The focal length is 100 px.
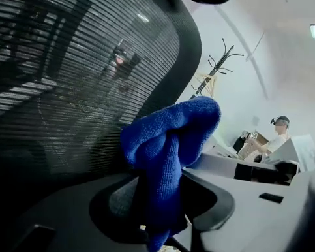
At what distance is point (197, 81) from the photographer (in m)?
1.045

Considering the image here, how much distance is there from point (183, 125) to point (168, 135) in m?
0.017

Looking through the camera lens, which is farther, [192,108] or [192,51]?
[192,51]

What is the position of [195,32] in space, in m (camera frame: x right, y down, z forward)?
(0.070, -0.175, 0.133)

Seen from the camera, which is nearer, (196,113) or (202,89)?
(196,113)

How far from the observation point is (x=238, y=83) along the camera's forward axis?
1243 millimetres

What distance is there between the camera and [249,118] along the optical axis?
166.2 cm

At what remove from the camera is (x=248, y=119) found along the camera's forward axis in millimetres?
1669

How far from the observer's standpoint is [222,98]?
1.359 meters

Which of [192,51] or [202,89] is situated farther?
[202,89]

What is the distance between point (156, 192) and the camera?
2.97 inches

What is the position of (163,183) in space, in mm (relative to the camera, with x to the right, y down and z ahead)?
(5, 48, 77)

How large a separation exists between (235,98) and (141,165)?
1.942 meters

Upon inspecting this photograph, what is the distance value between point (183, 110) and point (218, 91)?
5.161ft

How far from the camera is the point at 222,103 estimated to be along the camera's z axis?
140.1 centimetres

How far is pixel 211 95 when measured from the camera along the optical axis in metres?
1.089

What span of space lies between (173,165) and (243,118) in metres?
2.369

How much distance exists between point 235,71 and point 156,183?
1821 millimetres

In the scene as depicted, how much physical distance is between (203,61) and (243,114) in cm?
142.2

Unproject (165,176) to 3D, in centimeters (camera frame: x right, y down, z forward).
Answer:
(0.7, 4.3, 7.8)

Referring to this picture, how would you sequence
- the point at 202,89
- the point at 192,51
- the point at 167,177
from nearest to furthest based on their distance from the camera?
the point at 167,177 < the point at 192,51 < the point at 202,89

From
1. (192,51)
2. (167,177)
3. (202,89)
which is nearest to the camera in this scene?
(167,177)

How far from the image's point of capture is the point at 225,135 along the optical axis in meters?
1.785
